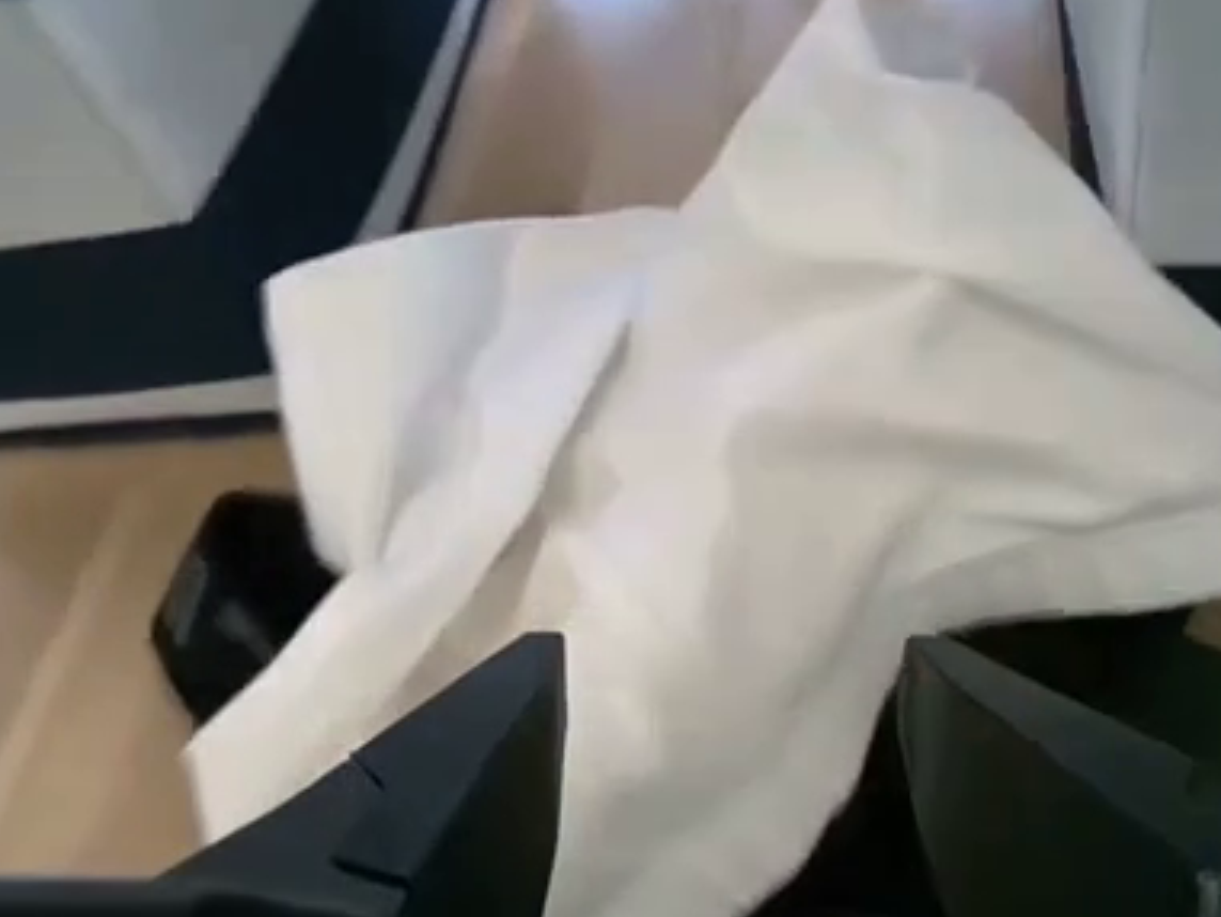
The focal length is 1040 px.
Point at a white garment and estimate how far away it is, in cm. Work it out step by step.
Position in the image: (828, 415)
Edges: (201, 803), (1107, 220)
Span in the image = sqrt((1107 - 201)**2 + (803 - 220)**2) = 1077 px
Real span ~ 18.4 cm
Depth = focal length * real span / span in the image = 1040 * 18.4 / 1077 = 17.8 cm
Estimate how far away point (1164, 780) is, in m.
0.07
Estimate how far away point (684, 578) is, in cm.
17.5
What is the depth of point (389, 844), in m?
0.06
